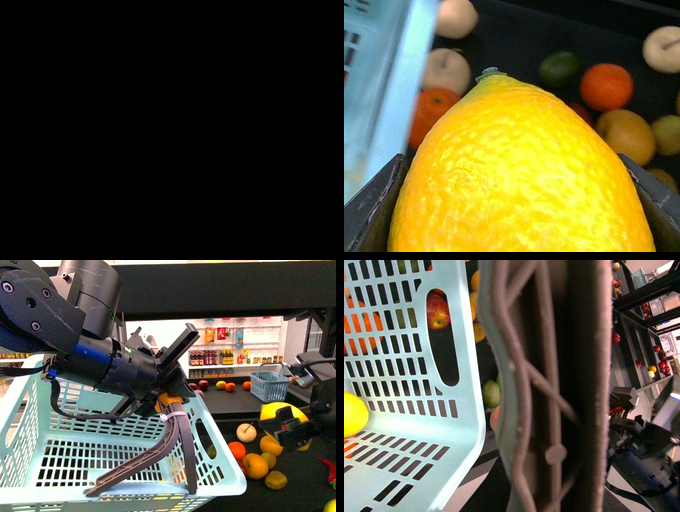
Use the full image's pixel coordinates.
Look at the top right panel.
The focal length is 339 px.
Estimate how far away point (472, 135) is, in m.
0.071
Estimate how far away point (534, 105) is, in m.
0.076
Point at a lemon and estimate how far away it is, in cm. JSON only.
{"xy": [522, 173], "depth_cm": 6.5}
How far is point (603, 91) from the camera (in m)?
0.539
